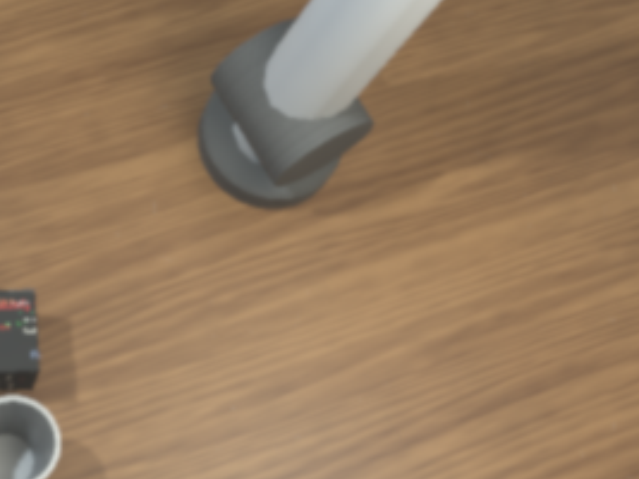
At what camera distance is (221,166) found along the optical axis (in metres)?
1.32

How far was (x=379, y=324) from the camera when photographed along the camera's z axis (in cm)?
134.6

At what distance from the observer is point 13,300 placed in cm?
119.4

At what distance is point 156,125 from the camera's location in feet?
4.43
